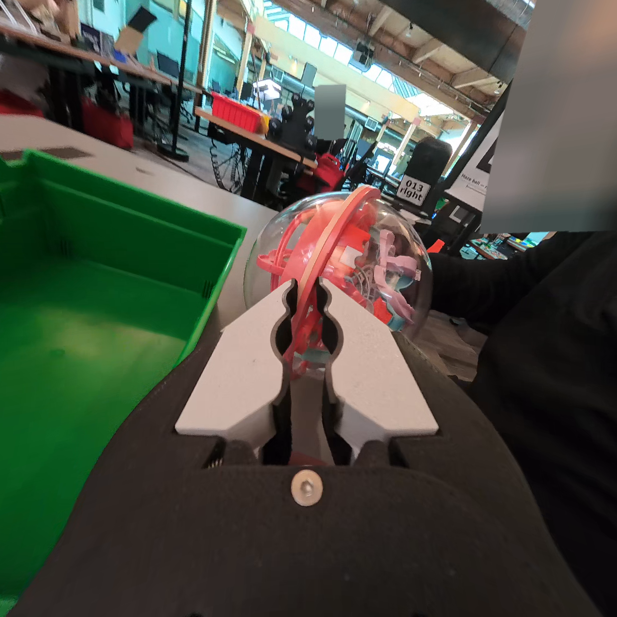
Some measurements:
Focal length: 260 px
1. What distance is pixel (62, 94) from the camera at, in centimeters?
225.1
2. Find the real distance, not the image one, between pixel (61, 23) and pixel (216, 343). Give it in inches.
154.1
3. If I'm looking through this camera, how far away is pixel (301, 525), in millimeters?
44
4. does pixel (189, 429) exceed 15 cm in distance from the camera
no
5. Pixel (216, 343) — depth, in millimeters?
90
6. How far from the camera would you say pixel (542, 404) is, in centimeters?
25.5
